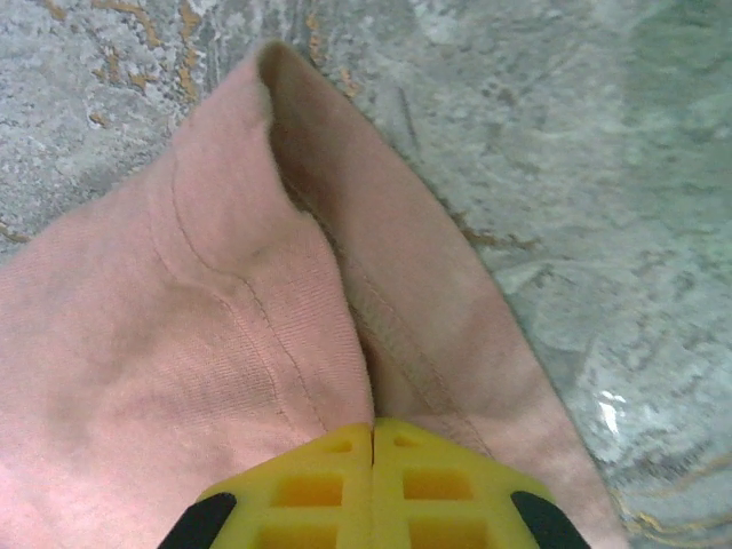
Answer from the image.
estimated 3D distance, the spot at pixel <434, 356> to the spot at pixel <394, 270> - 0.8 in
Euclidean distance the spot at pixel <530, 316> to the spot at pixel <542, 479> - 1.5 in
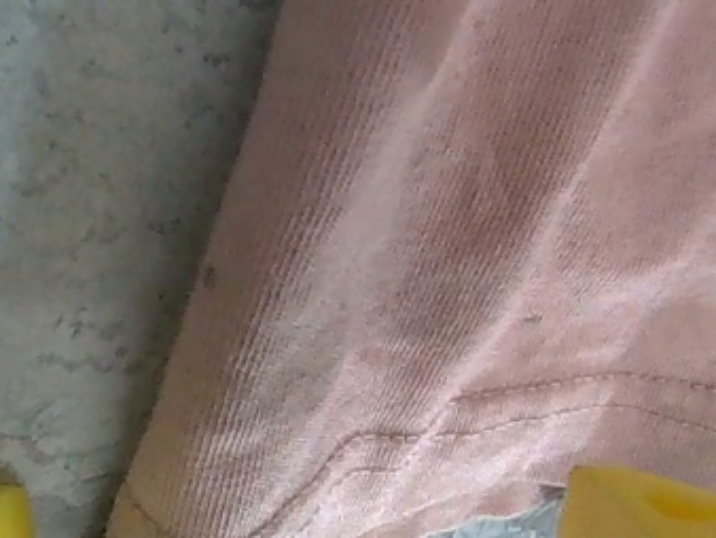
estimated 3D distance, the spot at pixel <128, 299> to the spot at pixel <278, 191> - 0.8 in
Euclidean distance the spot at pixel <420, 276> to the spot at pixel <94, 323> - 1.4 in
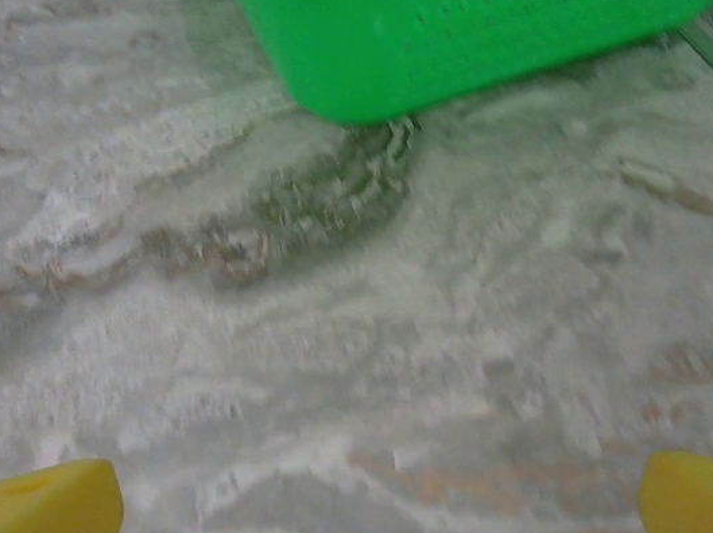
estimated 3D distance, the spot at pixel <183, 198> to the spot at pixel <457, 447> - 5.3 in
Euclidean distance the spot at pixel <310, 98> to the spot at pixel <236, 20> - 3.4 in
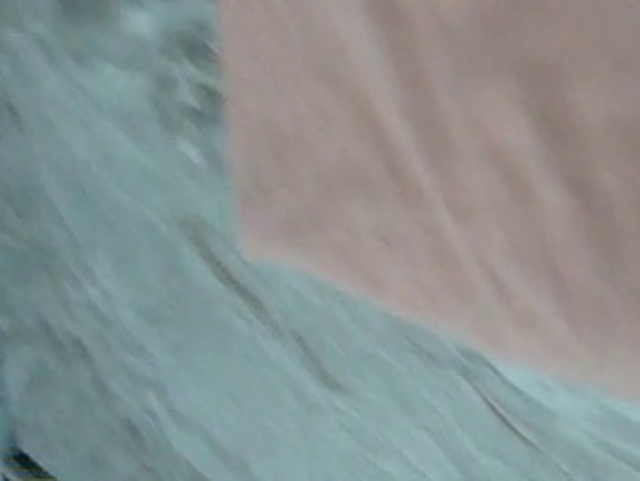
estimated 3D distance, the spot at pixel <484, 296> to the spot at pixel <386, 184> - 2.0 in
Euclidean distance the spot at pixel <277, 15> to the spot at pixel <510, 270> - 5.2 in
